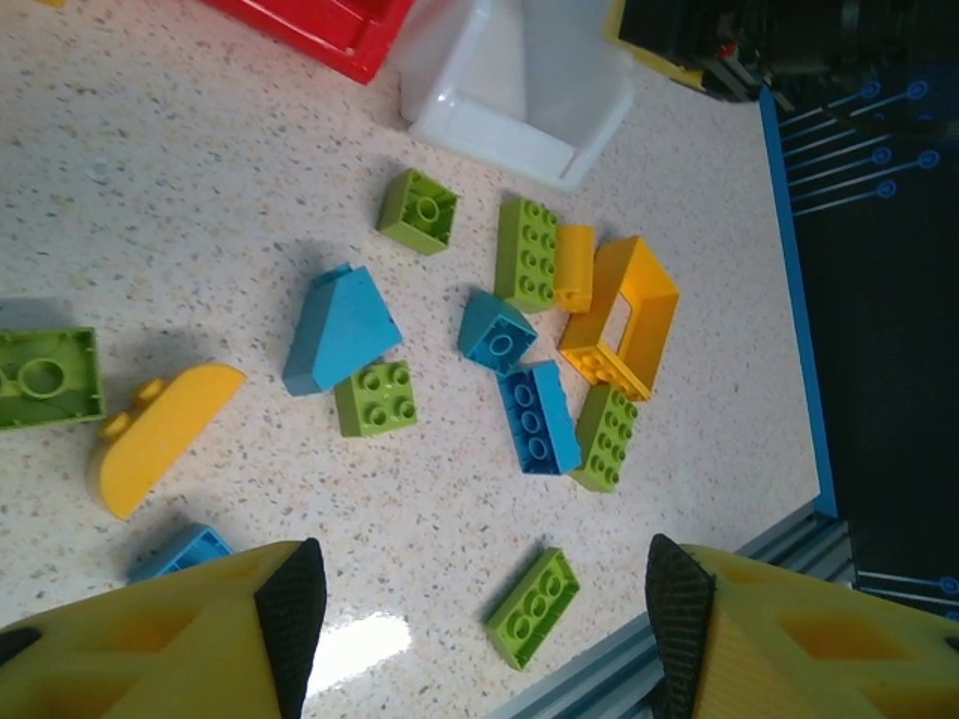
To sit in the horizontal centre of the image, should the blue brick located at [177, 550] move right or left? Answer in JSON. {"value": "right"}
To get to the blue brick located at [177, 550], must the white bin located at [517, 83] move right or left in the picture? Answer in JSON. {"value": "left"}
Is the green brick located at [45, 376] outside the sphere of radius 8 cm centered on the gripper fingertips? Answer in JSON. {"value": true}
If a person carried the white bin located at [517, 83] to the green brick located at [45, 376], would they be moving it farther from the camera or closer to the camera? Answer in JSON. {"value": "closer"}
